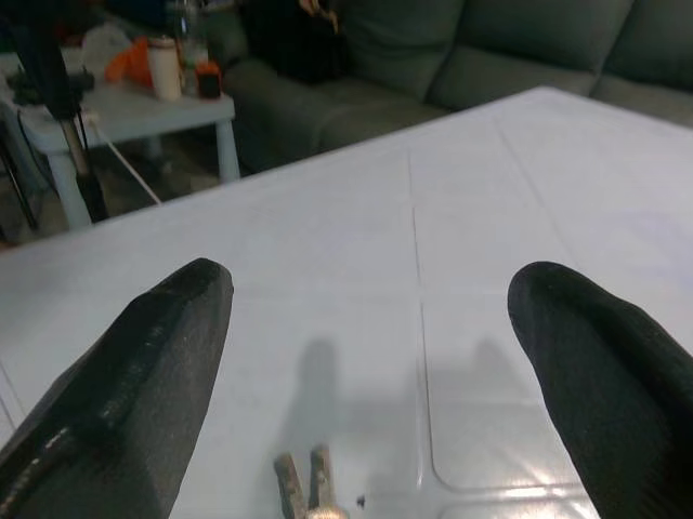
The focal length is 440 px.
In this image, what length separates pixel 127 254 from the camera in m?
0.247

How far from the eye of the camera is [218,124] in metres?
1.189

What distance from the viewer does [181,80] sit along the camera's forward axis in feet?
3.834

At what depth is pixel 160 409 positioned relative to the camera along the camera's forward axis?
0.063 metres

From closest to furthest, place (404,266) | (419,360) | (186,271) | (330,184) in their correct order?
(186,271)
(419,360)
(404,266)
(330,184)

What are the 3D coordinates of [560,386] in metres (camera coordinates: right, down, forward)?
(0.041, 0.025, 0.083)

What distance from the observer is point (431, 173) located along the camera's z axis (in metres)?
0.377

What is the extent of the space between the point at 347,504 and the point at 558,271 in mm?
112

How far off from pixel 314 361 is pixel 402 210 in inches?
6.12

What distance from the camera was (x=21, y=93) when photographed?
40.79 inches

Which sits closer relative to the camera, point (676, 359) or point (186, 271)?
point (676, 359)

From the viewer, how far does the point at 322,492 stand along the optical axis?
0.153m

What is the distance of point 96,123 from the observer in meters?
0.976

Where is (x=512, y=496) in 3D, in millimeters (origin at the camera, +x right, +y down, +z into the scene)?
(61, 89, 160)

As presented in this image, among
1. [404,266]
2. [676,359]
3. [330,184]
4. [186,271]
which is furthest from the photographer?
[330,184]

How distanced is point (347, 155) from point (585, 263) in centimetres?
21.0

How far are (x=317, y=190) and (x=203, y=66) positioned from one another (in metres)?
1.004

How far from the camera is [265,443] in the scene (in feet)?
0.545

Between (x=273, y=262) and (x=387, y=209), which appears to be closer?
(x=273, y=262)

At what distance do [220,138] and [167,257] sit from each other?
104.8 cm

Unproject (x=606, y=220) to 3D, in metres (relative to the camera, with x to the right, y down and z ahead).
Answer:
(0.204, -0.028, 0.341)

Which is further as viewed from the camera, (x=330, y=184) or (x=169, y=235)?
(x=330, y=184)
